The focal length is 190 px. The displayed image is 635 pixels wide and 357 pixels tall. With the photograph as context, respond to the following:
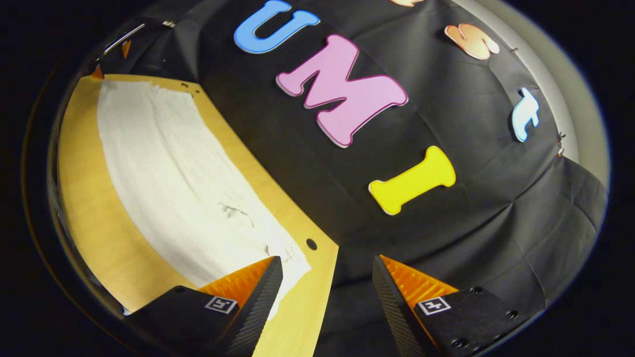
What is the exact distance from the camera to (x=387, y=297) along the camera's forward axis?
86mm

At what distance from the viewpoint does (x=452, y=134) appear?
0.48m

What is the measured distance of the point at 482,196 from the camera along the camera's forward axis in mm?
525

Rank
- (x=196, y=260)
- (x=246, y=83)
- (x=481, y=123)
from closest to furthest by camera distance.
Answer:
(x=196, y=260)
(x=481, y=123)
(x=246, y=83)

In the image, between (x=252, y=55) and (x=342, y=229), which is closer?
(x=252, y=55)

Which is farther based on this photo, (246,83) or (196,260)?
(246,83)

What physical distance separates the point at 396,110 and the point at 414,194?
333 millimetres

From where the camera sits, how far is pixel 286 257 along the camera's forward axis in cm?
49.8

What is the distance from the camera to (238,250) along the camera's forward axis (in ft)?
1.28

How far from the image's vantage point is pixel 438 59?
403mm

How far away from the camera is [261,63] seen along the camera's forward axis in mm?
550

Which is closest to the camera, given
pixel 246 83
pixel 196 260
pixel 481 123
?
pixel 196 260

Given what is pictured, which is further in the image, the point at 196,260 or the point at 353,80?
the point at 353,80

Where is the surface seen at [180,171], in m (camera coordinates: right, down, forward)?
(-0.374, -0.020, 0.414)

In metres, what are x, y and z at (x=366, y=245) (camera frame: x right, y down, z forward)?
(0.219, 0.345, 0.780)

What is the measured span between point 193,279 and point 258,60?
76.7cm

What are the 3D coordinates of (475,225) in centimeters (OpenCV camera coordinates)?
(67.7, 23.6, 57.5)

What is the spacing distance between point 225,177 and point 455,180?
0.77 meters

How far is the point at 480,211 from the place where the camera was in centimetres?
54.8

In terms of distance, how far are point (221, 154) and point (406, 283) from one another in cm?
66.5

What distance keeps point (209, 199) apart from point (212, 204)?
19mm

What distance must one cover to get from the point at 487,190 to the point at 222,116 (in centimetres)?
119.9

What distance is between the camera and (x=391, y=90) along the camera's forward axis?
49.2cm
